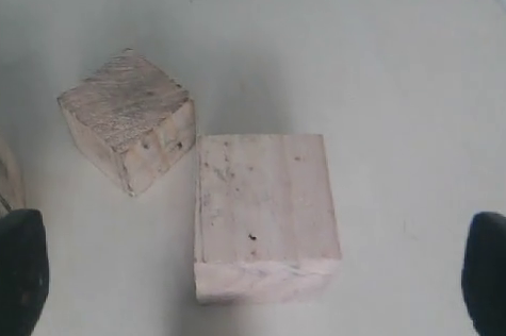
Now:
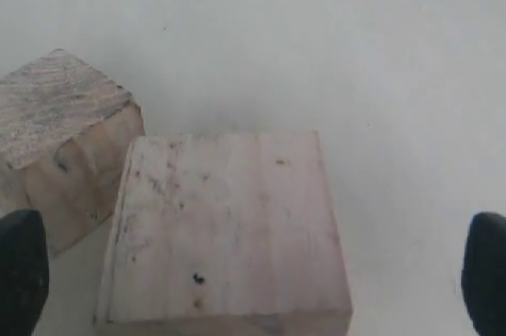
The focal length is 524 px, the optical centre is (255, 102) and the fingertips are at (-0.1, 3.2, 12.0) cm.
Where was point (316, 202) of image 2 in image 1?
[321, 188]
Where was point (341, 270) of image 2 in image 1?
[335, 234]
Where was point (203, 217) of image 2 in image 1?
[251, 197]
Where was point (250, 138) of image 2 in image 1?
[277, 139]
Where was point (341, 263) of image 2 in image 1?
[335, 229]
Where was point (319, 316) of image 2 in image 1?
[321, 261]
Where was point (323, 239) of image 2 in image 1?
[325, 213]
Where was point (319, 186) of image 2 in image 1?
[322, 177]
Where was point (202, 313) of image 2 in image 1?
[256, 258]
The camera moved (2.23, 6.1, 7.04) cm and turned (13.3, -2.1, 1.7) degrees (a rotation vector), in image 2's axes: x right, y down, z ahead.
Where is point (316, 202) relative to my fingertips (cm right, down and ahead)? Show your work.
Match in image 1: (321, 188)
Lens distortion: small
Without the rotation = (321, 188) rotated by (-13.3, 2.1, -1.7) degrees = (351, 319)
Shift in y = 319 - 202 = 117 px
Pixels from centre = 319 - 102 = 217 px
Depth = (focal length * move down - pixels from centre * move ahead) / shift = (524 * 6.1 - 217 * 7.04) / 117 = (3196.4 - 1527.68) / 117 = 1668.72 / 117 = 14.3 cm
Right of the camera = (x - centre x) * depth / focal length = (316 - 255) * 14.3 / 524 = 1.7 cm
Down from the camera = (y - centre y) * depth / focal length = (202 - 102) * 14.3 / 524 = 2.7 cm
Offset = (right, down, depth) - fingertips = (1.7, 2.7, 14.3) - (-0.1, 3.2, 12.0) = (1.8, -0.5, 2.3) cm
Between the fingers? no
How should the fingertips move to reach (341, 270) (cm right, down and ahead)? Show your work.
Match in image 1: (335, 234)
Lens distortion: small
Without the rotation = (335, 234) rotated by (-13.3, 2.1, -1.7) degrees = (369, 372)
Shift in y = 372 - 270 = 102 px
Pixels from centre = 372 - 102 = 270 px
Depth = (focal length * move down - pixels from centre * move ahead) / shift = (524 * 6.1 - 270 * 7.04) / 102 = (3196.4 - 1900.8) / 102 = 1295.6 / 102 = 12.7 cm
Right of the camera = (x - centre x) * depth / focal length = (341 - 255) * 12.7 / 524 = 2.1 cm
Down from the camera = (y - centre y) * depth / focal length = (270 - 102) * 12.7 / 524 = 4.1 cm
Offset = (right, down, depth) - fingertips = (2.1, 4.1, 12.7) - (-0.1, 3.2, 12.0) = (2.2, 0.9, 0.7) cm
Between the fingers? maybe
